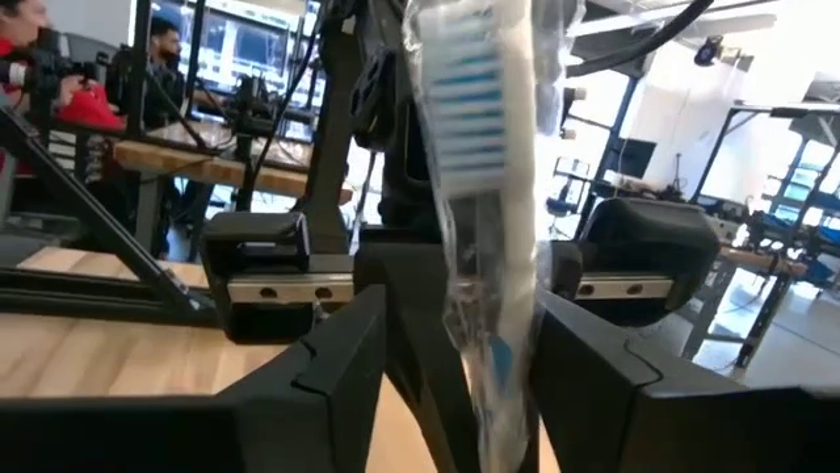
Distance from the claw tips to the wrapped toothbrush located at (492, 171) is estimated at 1.5 in.
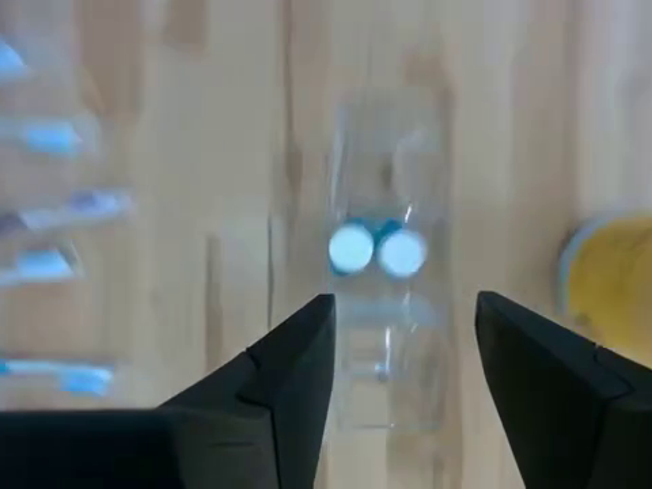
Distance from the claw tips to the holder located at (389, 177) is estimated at 9.0 in.
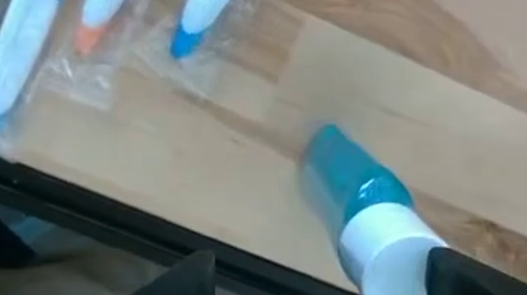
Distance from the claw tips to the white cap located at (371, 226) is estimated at 0.7 in.
